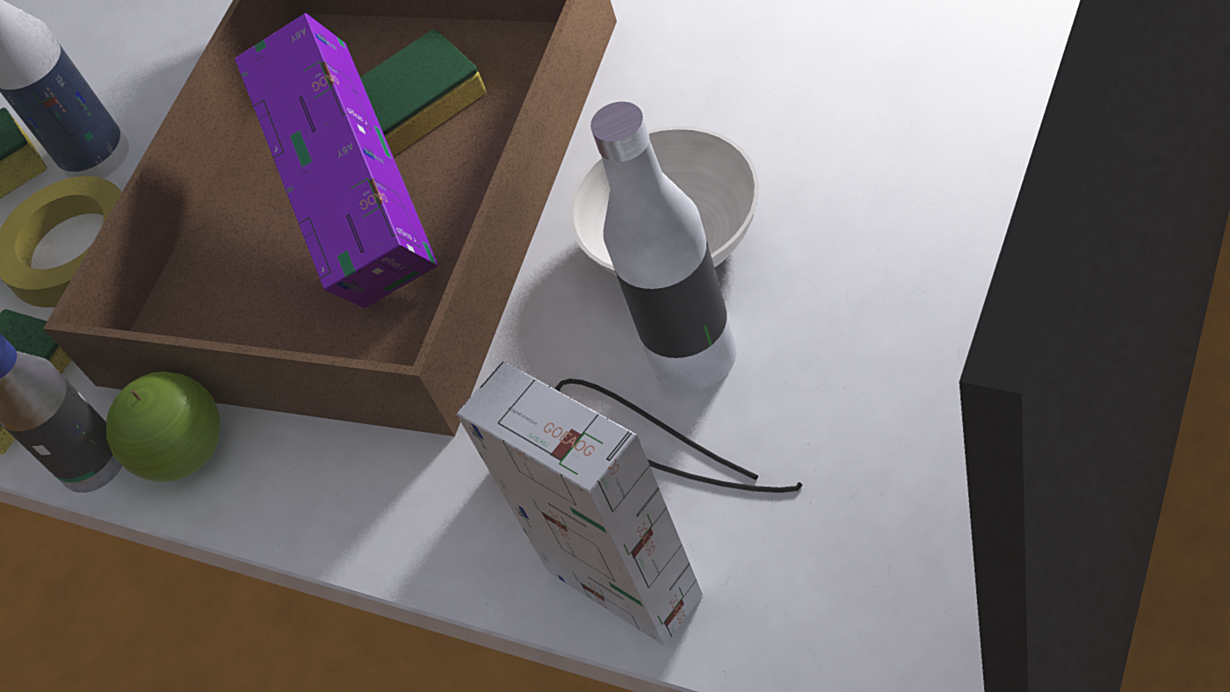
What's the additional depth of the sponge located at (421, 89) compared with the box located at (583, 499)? The sponge located at (421, 89) is farther by 41.7 centimetres.
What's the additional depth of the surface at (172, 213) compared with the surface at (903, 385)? The surface at (172, 213) is farther by 21.4 centimetres.
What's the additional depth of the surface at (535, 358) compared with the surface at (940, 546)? The surface at (535, 358) is farther by 15.0 centimetres.
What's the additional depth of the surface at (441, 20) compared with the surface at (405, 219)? The surface at (441, 20) is farther by 19.8 centimetres.
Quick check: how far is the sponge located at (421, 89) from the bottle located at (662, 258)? About 37.7 centimetres apart.
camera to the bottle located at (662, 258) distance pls Approximately 89.5 centimetres.
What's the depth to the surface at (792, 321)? About 102.1 centimetres from the camera.
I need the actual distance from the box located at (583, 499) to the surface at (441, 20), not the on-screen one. It's about 63.1 centimetres.
